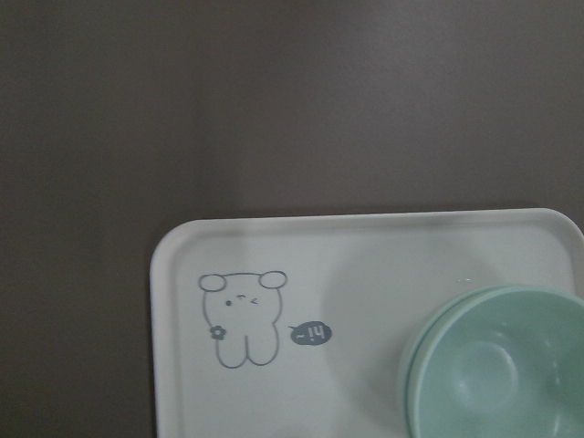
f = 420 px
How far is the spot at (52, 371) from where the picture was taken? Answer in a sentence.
The distance between the lens and the spot at (52, 371) is 275 mm.
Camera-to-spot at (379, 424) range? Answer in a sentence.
Relative to the camera, the spot at (379, 424) sits at a depth of 288 mm.
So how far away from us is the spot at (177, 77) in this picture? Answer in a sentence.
The camera's distance to the spot at (177, 77) comes out to 304 mm.
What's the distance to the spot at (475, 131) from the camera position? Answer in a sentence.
Measured from the camera, the spot at (475, 131) is 319 mm away.
